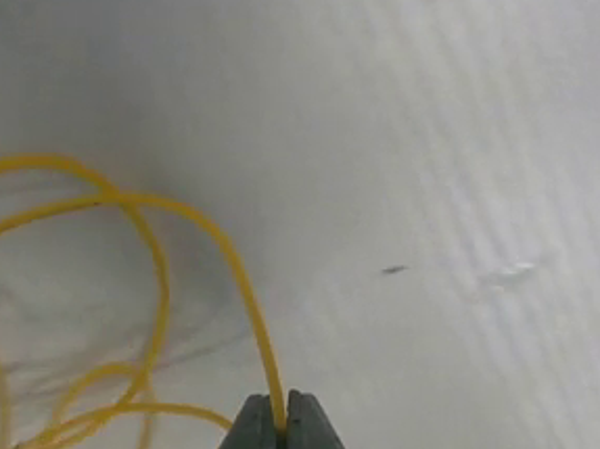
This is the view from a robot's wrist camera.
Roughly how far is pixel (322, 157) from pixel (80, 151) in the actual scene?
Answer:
~4.1 cm
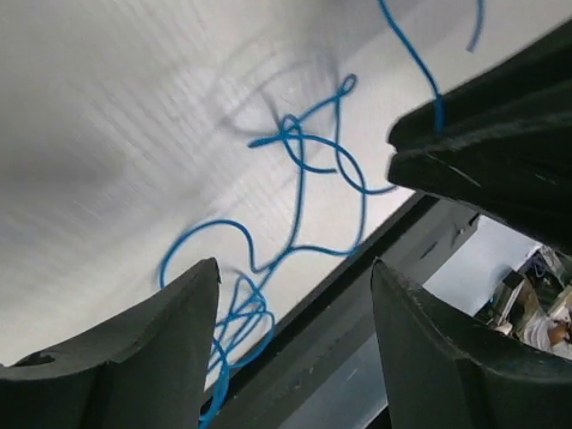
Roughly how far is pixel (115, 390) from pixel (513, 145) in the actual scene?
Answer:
~12.2 cm
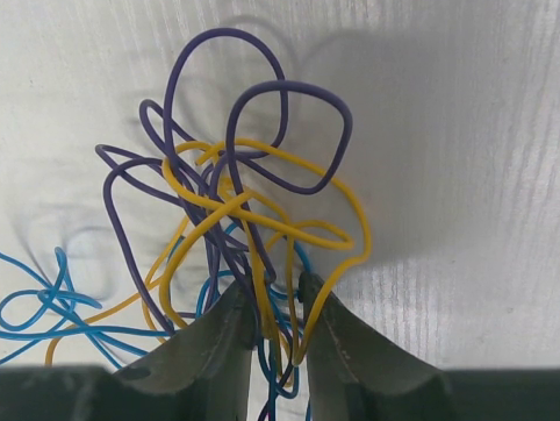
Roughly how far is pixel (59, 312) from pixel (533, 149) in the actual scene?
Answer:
~19.0 cm
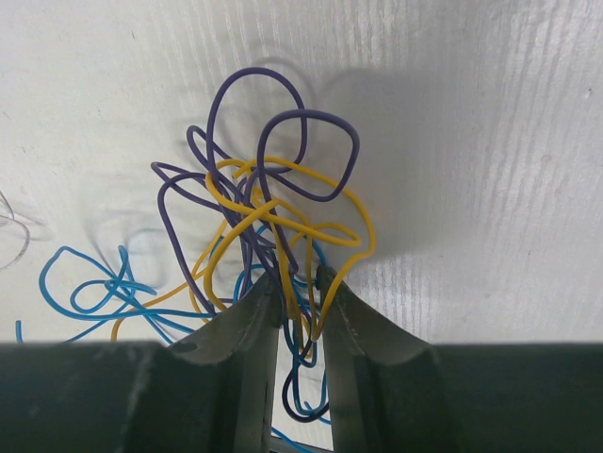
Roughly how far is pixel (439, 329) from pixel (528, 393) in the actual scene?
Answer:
~12.3 cm
